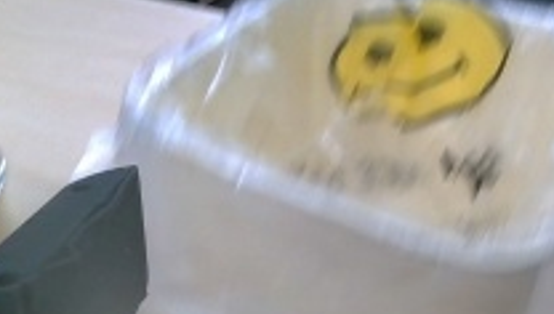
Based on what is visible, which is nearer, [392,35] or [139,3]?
[392,35]

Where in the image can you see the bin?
[376,283]

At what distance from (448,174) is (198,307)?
159 mm

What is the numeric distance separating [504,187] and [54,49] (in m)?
0.44

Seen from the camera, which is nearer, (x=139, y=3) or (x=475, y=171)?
(x=475, y=171)

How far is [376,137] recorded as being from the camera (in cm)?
34.1

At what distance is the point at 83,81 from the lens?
51.5 centimetres

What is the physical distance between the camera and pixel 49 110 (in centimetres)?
48.3

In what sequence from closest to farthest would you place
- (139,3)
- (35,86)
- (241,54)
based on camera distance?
(241,54) → (35,86) → (139,3)

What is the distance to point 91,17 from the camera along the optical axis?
0.61m

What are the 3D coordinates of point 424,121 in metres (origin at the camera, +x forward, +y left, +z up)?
(0.319, -0.083, 0.020)

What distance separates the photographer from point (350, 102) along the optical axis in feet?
1.09

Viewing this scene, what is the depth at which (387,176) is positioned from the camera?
1.174 ft

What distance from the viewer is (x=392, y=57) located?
0.30 m

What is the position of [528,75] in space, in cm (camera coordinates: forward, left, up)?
(27.3, -12.2, 3.9)

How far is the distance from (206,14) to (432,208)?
35.8cm

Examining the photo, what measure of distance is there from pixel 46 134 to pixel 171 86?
0.796 ft

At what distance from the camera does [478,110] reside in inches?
11.68
